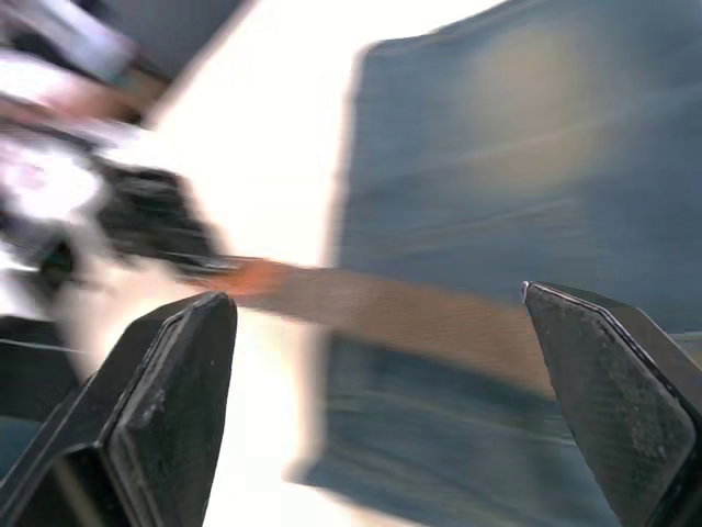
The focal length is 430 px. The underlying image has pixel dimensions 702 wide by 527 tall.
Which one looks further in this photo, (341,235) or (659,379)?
(341,235)

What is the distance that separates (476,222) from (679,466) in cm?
20.4

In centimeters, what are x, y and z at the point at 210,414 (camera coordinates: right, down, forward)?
(-2.5, 2.9, 7.8)

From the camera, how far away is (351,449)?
0.743ft

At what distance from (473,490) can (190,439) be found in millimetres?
159

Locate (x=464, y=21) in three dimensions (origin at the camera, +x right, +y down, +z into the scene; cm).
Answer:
(9.7, -19.3, 35.1)

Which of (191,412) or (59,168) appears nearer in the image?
(191,412)

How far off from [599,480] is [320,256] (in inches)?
9.94

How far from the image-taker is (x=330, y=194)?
346 mm

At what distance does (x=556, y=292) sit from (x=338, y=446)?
0.587 ft

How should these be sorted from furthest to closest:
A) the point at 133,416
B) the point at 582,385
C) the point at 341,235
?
the point at 341,235, the point at 582,385, the point at 133,416

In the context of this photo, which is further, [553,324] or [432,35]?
[432,35]

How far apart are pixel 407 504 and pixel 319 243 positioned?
184mm

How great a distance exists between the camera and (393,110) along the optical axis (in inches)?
13.63

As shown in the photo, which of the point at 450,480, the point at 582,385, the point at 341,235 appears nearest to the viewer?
the point at 582,385

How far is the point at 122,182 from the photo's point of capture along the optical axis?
0.750ft

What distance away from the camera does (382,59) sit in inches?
15.49

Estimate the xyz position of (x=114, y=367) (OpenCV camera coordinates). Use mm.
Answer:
(-35, 17, 64)

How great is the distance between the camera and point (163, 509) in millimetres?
63

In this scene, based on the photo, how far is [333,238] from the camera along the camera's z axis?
1.037ft

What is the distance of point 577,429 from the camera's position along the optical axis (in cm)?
8.1

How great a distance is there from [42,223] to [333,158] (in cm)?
22.3

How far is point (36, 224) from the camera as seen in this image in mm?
200
